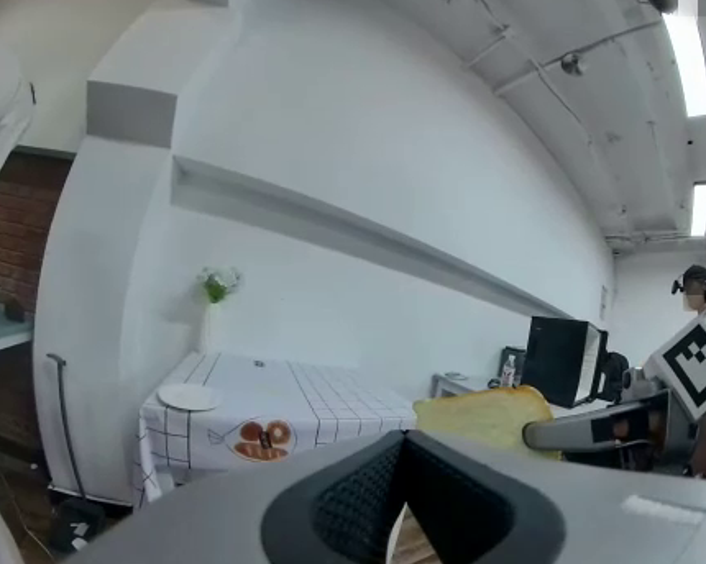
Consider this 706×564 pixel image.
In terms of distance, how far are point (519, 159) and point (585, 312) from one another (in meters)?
2.291

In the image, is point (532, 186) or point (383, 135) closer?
point (383, 135)

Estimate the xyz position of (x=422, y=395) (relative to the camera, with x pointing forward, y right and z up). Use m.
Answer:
(1.387, 0.416, -0.712)

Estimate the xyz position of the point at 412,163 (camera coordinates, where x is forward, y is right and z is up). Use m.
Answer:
(1.266, 0.300, 0.653)

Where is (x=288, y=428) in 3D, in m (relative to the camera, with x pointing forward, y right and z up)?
(0.530, -0.166, -0.339)

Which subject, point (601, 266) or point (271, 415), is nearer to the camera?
point (271, 415)

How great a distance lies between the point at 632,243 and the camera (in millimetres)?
2769

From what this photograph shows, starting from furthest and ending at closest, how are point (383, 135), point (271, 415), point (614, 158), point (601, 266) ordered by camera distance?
1. point (601, 266)
2. point (614, 158)
3. point (383, 135)
4. point (271, 415)

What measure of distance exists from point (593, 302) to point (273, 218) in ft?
13.569

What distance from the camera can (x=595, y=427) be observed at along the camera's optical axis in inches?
4.59

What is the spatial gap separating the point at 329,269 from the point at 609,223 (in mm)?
4592

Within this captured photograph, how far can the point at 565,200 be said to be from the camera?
2207mm

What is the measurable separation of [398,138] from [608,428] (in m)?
1.434

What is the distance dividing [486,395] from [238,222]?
1.128 meters

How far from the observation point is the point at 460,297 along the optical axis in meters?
1.540

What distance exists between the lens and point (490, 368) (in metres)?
1.648

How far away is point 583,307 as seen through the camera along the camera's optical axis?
2340mm

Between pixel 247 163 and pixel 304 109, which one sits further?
pixel 304 109

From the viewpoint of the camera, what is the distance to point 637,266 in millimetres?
2857

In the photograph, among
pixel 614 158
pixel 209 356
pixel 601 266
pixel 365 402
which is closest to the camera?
pixel 365 402

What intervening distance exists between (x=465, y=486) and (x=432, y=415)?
6.99 inches

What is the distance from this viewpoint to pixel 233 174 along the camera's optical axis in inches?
37.43

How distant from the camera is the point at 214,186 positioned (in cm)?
102.5
